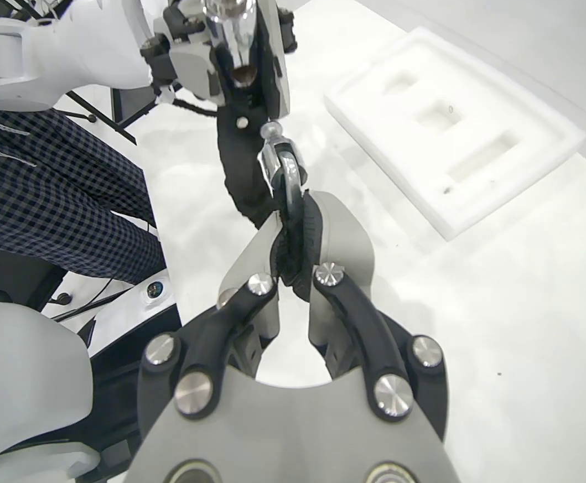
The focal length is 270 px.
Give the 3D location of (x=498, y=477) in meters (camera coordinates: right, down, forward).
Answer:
(0.207, 0.243, 0.257)

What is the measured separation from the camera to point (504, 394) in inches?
10.81

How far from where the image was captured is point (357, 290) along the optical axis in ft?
0.270

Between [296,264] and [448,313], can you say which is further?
[448,313]

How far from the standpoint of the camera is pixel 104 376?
722 millimetres

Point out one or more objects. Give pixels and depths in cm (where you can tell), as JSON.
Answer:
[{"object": "white foam tray", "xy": [369, 107], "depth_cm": 38.4}, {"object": "black cable", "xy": [196, 109]}]

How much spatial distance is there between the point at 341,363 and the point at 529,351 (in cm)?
32.3

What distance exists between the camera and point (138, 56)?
0.263 meters

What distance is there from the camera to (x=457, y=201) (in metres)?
0.308

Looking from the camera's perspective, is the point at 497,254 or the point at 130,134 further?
the point at 130,134

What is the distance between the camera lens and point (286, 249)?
120 millimetres

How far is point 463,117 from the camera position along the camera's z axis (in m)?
0.334

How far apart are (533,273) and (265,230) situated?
34.9 cm

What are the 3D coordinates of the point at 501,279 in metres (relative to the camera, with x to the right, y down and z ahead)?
(0.251, 0.047, 0.302)

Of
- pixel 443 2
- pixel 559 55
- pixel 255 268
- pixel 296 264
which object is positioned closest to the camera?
pixel 255 268

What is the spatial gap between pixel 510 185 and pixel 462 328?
0.602 feet

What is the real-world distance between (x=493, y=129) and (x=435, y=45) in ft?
0.595

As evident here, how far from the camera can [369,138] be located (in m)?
0.368
